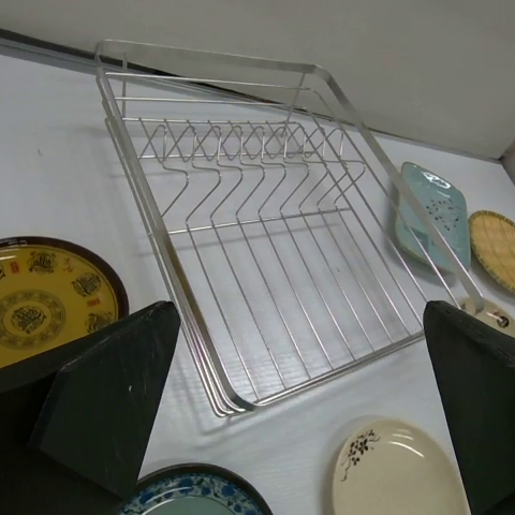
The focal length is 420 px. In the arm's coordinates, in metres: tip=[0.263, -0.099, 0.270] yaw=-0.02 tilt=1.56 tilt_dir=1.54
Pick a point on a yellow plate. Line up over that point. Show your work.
Yellow plate: pixel (41, 292)
Going straight down, the gripper lands at: (174, 466)
Offset right in the picture ≈ -0.141 m
Offset up in the picture ≈ 0.128 m
Picture right, in the arm's axes = (cos(yaw), sin(yaw)) = (cos(-0.02), sin(-0.02)) = (1.000, -0.020)
Picture up, in the arm's axes = (-sin(yaw), cos(yaw)) = (0.020, 1.000)
Move = offset right × picture right + offset up × picture up = -0.141 × (1.000, -0.020) + 0.128 × (0.020, 1.000) = (-0.138, 0.131) m
New position = tip + move = (0.263, -0.099) + (-0.138, 0.131) = (0.125, 0.032) m
Distance to move = √((-0.138)² + 0.131²) = 0.190 m
Lined up before the move (within 0.02 m)? 0.190 ≥ 0.02, so no
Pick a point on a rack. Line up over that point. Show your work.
Rack: pixel (267, 199)
Going straight down, the gripper lands at: (174, 466)
Offset right in the picture ≈ 0.056 m
Offset up in the picture ≈ 0.329 m
Picture right, in the arm's axes = (cos(yaw), sin(yaw)) = (cos(-0.02), sin(-0.02)) = (1.000, -0.020)
Picture up, in the arm's axes = (-sin(yaw), cos(yaw)) = (0.020, 1.000)
Move = offset right × picture right + offset up × picture up = 0.056 × (1.000, -0.020) + 0.329 × (0.020, 1.000) = (0.063, 0.328) m
New position = tip + move = (0.263, -0.099) + (0.063, 0.328) = (0.326, 0.229) m
Distance to move = √(0.063² + 0.328²) = 0.334 m
Lined up before the move (within 0.02 m)? 0.334 ≥ 0.02, so no
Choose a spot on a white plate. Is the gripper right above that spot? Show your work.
White plate: pixel (392, 469)
Going straight down, the gripper lands at: (174, 466)
Offset right in the picture ≈ 0.213 m
Offset up in the picture ≈ 0.016 m
Picture right, in the arm's axes = (cos(yaw), sin(yaw)) = (cos(-0.02), sin(-0.02)) = (1.000, -0.020)
Picture up, in the arm's axes = (-sin(yaw), cos(yaw)) = (0.020, 1.000)
Move = offset right × picture right + offset up × picture up = 0.213 × (1.000, -0.020) + 0.016 × (0.020, 1.000) = (0.213, 0.012) m
New position = tip + move = (0.263, -0.099) + (0.213, 0.012) = (0.476, -0.087) m
Distance to move = √(0.213² + 0.012²) = 0.213 m
Lined up (within 0.02 m)? 0.213 ≥ 0.02, so no
